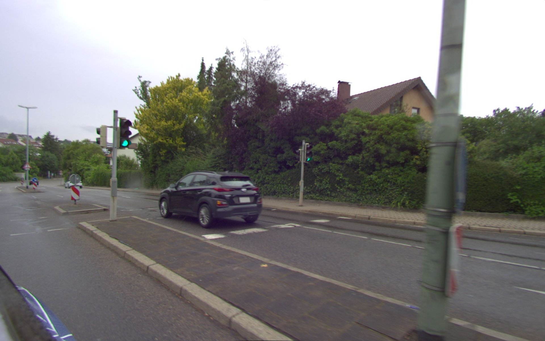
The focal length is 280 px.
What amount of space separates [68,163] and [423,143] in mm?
71143

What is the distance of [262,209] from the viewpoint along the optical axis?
7209 mm

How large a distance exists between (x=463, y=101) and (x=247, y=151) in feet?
55.0

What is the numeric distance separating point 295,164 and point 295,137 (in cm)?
180

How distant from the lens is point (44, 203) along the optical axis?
48.3 ft

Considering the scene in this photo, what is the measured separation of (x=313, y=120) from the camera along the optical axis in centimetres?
1518

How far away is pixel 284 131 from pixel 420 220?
27.1 feet

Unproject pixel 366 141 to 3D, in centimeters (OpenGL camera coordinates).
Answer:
(438, 123, -1260)

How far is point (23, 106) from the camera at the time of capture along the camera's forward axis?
119 feet

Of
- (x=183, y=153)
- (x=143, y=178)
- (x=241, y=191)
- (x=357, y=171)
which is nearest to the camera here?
(x=241, y=191)

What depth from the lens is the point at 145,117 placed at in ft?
87.2

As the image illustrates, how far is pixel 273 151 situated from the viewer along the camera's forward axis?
16908 millimetres

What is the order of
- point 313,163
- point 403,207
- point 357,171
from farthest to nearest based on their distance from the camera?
point 313,163 → point 357,171 → point 403,207

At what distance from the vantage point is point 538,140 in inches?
389

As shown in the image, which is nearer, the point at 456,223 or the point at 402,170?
the point at 456,223

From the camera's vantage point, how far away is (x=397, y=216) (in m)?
10.0

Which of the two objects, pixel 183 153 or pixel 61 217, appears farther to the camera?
pixel 183 153

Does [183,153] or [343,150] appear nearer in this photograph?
[343,150]

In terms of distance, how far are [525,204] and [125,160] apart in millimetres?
44996

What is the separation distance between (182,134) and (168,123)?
113 inches

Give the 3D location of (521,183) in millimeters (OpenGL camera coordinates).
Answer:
(8499, -465, -9519)

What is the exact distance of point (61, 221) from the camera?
9.00 meters

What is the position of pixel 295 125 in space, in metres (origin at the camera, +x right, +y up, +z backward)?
(1.45, 2.34, -15.38)
